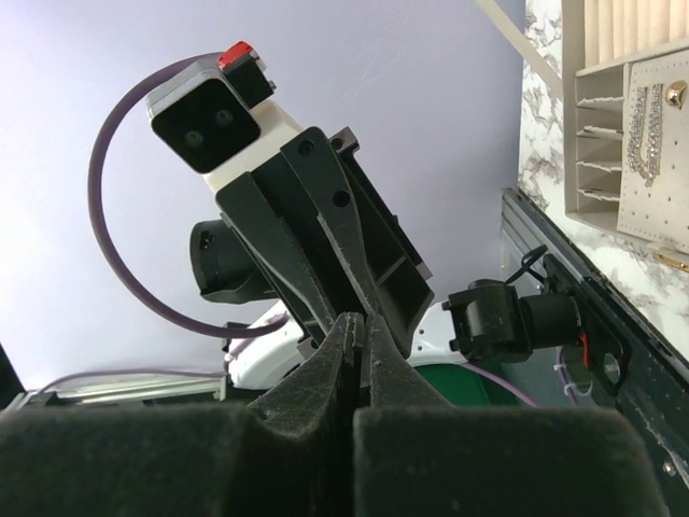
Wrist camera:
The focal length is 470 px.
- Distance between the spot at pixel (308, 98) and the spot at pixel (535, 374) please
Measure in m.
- The distance is about 0.538 metres.
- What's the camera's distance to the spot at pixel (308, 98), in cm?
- 68.4 centimetres.
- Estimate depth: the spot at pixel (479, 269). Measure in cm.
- That's 82.0 centimetres.
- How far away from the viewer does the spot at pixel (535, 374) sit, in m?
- 0.698 metres, roughly.
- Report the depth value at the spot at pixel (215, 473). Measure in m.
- About 0.032 metres from the camera.
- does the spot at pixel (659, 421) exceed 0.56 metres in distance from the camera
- no
